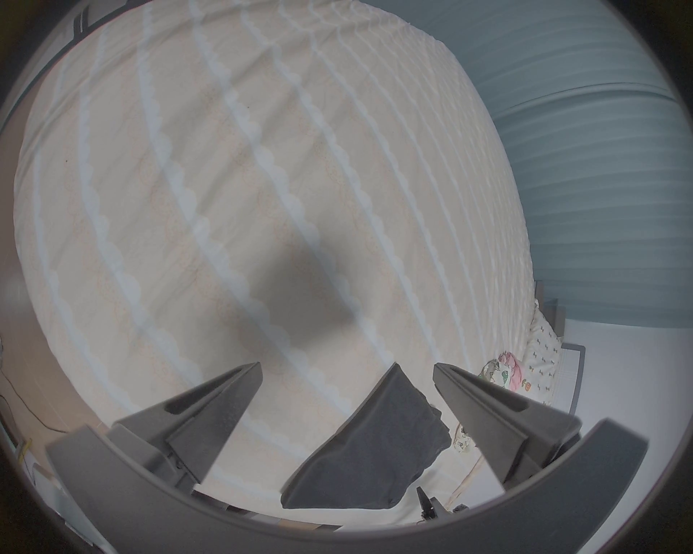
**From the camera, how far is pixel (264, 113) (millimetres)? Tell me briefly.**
The estimated depth of pixel (264, 113) from the camera is 135 mm.

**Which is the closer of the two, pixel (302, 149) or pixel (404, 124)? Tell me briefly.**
In the depth comparison of pixel (302, 149) and pixel (404, 124), the closer one is pixel (302, 149).

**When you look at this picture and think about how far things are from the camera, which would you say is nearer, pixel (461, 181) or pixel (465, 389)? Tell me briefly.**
Between pixel (461, 181) and pixel (465, 389), the one that comes first in depth is pixel (465, 389).

